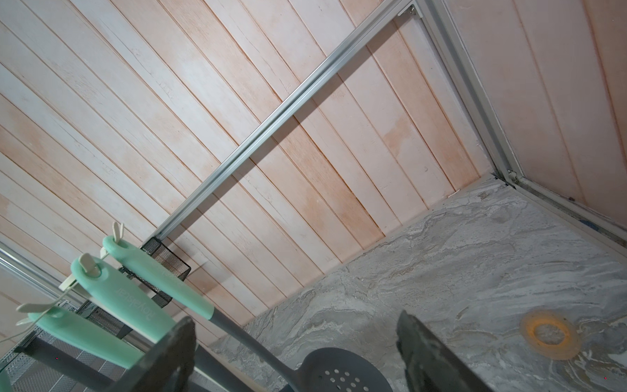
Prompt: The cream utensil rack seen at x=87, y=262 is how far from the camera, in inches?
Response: 6.2

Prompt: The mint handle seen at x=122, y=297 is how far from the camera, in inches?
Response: 6.6

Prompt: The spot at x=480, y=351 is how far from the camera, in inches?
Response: 13.0

